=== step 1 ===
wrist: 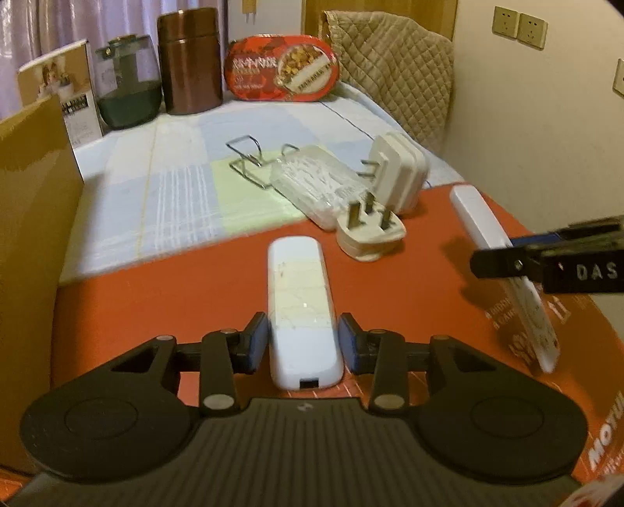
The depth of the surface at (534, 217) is 629 mm.
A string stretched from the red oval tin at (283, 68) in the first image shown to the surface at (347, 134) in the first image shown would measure 200 mm.
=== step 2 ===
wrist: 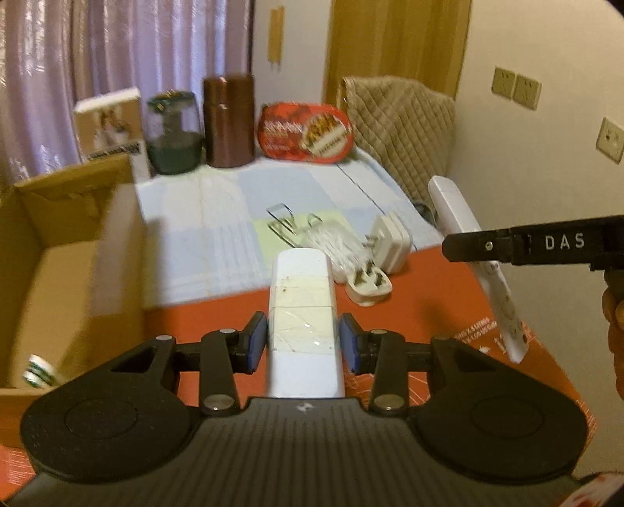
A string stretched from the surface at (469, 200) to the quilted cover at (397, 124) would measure 391 mm.
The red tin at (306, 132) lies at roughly 599 mm from the camera.
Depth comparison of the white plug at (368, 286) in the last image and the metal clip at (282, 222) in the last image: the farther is the metal clip.
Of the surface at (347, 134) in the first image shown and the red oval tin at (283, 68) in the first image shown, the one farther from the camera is the red oval tin at (283, 68) in the first image shown.
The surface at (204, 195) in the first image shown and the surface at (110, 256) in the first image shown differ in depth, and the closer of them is the surface at (110, 256) in the first image shown.
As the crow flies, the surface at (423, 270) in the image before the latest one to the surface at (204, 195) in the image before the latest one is 214 mm.
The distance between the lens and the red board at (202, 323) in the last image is 301 mm.
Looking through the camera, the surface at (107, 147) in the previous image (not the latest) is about 366 mm away.
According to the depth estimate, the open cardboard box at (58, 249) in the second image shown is 351 mm from the camera.
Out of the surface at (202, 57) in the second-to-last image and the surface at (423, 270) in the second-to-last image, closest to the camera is the surface at (423, 270) in the second-to-last image.
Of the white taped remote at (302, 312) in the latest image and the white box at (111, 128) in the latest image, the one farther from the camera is the white box.
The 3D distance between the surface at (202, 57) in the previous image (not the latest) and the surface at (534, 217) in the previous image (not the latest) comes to 882 mm.
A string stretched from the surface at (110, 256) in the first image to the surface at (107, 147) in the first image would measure 270 mm.
